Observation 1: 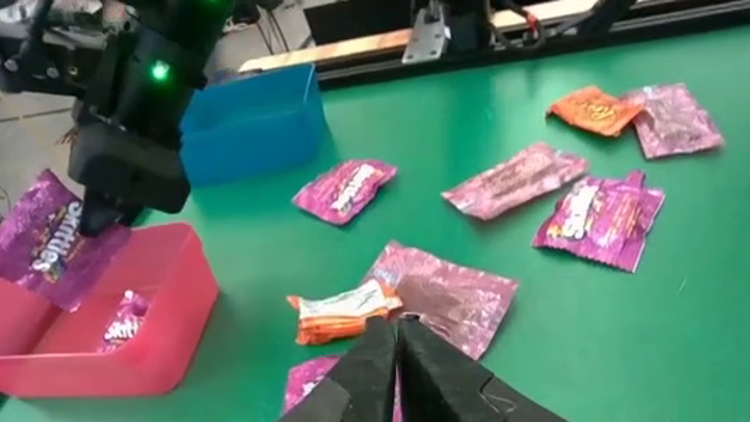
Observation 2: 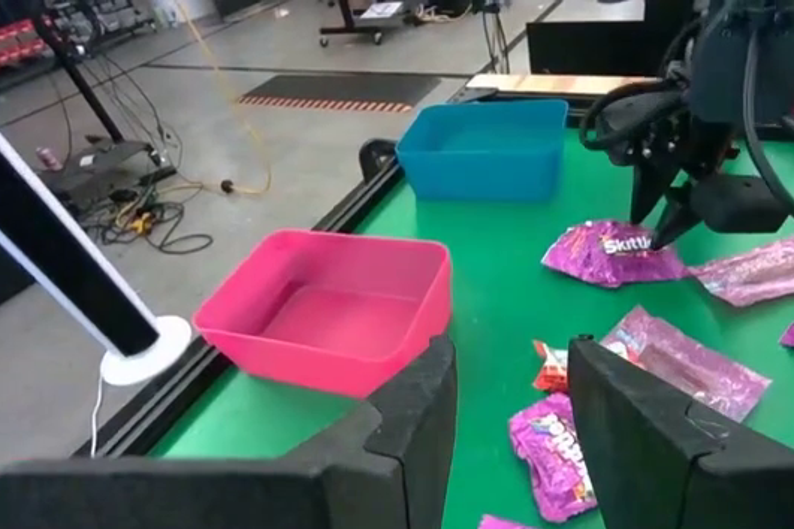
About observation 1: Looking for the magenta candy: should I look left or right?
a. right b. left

b

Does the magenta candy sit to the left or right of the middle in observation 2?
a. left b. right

b

